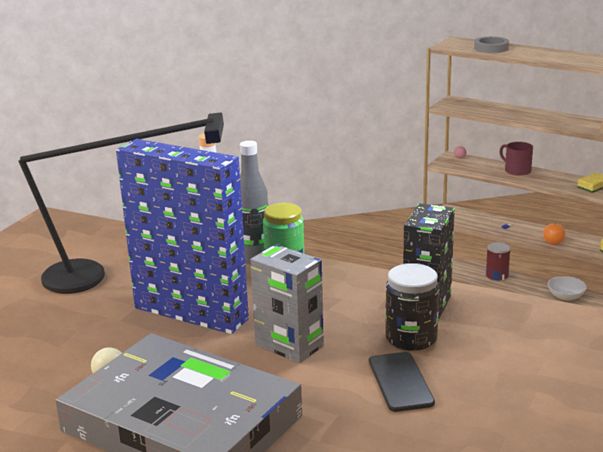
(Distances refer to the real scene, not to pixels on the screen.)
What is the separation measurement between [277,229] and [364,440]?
49.3cm

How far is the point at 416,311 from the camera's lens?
1.513 m

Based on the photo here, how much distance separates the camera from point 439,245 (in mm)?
1569

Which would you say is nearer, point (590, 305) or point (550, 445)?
point (550, 445)

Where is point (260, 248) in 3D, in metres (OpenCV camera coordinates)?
(-0.077, 0.042, 1.825)

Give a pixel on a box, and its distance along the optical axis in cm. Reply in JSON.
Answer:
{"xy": [179, 402], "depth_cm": 134.9}

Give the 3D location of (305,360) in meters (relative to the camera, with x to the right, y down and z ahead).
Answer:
(0.007, 0.211, 1.535)

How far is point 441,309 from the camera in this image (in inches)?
64.58

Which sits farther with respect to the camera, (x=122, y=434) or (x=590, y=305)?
(x=590, y=305)

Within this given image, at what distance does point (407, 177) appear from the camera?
4188mm

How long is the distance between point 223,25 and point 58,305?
222.5cm

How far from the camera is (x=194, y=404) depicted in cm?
134.3

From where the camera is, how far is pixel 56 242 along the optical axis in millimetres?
1764

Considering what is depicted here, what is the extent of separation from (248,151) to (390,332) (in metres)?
0.434

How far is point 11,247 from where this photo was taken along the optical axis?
193.5 centimetres

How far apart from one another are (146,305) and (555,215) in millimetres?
2801

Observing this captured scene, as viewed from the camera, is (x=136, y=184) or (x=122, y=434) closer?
(x=122, y=434)

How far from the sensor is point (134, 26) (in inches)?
144.63
